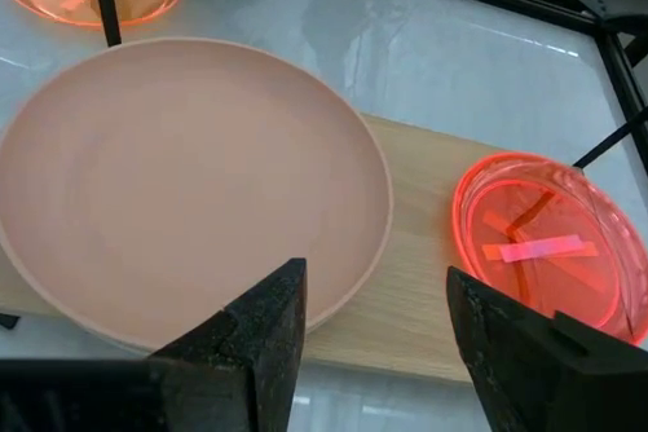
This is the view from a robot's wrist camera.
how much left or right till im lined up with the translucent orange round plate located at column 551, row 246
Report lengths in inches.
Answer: 5.9 in to the right
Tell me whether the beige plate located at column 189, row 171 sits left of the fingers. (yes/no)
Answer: yes
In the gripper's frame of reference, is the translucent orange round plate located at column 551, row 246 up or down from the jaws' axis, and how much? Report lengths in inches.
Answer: 3.2 in down
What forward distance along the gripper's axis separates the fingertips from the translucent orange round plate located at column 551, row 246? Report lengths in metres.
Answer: roughly 0.178 m
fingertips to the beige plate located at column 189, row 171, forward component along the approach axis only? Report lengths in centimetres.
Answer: roughly 13.2 cm
